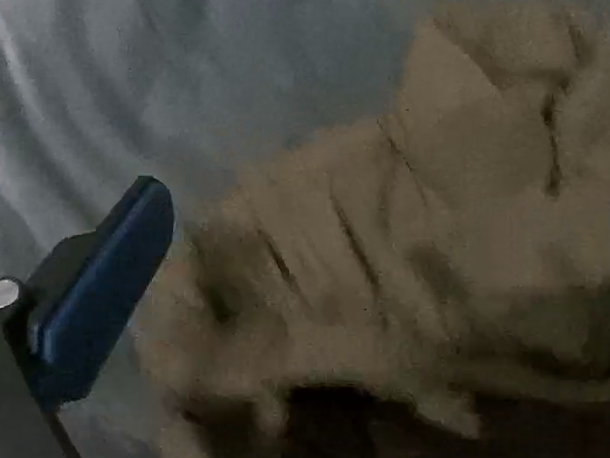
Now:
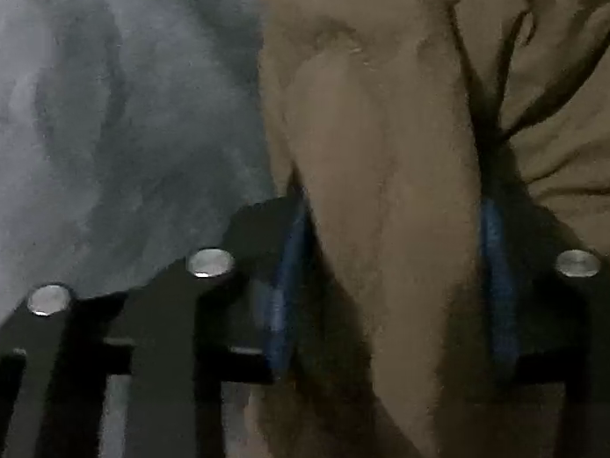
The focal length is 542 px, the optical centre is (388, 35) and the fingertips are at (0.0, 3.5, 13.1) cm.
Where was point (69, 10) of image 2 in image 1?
[2, 230]
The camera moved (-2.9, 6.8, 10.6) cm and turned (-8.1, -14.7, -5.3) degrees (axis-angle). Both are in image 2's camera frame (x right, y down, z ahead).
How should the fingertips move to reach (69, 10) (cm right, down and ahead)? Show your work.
In image 1: (2, 230)
Lens distortion: too large to triangulate
Depth by eye ≈ 20.1 cm
Right of the camera ≈ -13.5 cm
Down from the camera ≈ -1.0 cm
From the fingertips = (right, down, depth) − fingertips = (-13.5, -1.0, 20.1) − (0.0, 3.5, 13.1) = (-13.5, -4.5, 7.0) cm
Is that point where the fingertips would close? no
